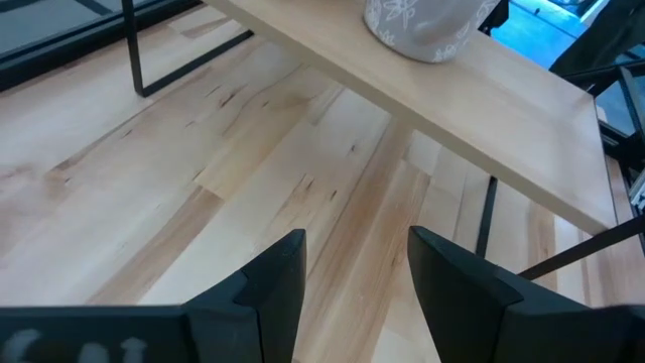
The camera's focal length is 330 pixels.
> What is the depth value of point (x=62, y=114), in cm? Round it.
30 centimeters
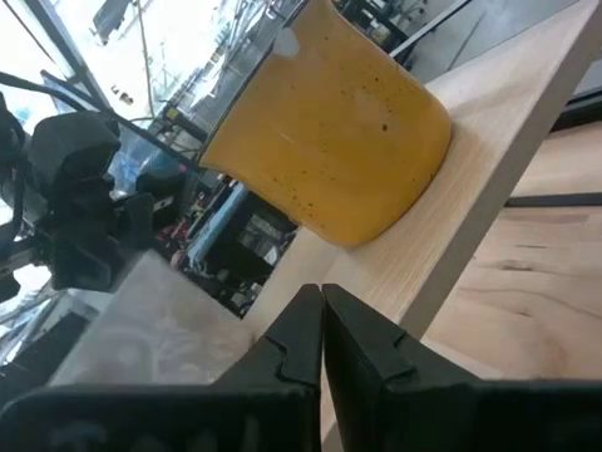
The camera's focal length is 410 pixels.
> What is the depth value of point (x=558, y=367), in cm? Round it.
25 centimeters
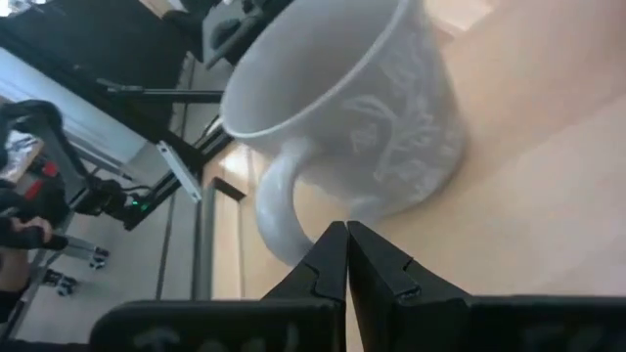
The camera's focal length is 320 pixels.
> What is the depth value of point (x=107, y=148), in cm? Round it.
371 centimeters
